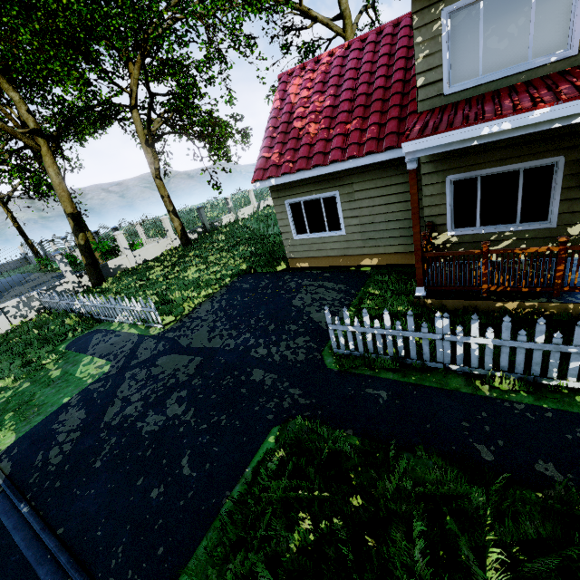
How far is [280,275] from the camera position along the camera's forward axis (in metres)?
10.6

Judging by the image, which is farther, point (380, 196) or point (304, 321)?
point (380, 196)

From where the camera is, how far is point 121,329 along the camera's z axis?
9.99 m

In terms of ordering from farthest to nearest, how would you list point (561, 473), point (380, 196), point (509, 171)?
point (380, 196) > point (509, 171) > point (561, 473)

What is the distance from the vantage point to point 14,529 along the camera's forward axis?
4297 millimetres

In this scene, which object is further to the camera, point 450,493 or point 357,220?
point 357,220

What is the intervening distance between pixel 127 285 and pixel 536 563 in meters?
15.8

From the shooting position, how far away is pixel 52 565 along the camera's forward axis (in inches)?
147

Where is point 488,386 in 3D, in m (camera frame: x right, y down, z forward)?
(2.99, 1.46, 4.38)

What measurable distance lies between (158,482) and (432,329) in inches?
215

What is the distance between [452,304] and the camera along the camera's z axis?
5.91m

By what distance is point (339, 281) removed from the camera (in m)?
8.84

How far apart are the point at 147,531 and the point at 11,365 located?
30.1ft

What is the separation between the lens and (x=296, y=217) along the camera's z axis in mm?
10156

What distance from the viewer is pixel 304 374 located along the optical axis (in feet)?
18.4

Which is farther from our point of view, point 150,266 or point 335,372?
point 150,266

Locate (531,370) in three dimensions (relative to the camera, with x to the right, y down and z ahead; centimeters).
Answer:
(345, 115, 414)

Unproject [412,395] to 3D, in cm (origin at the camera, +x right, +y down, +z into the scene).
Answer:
(193, 166, 456)

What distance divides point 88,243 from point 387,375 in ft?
51.8

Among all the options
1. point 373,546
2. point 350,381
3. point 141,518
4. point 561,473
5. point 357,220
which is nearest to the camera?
point 373,546

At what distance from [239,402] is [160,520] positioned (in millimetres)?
1957

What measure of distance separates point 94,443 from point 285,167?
831 cm

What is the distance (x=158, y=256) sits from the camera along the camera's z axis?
18.8 metres
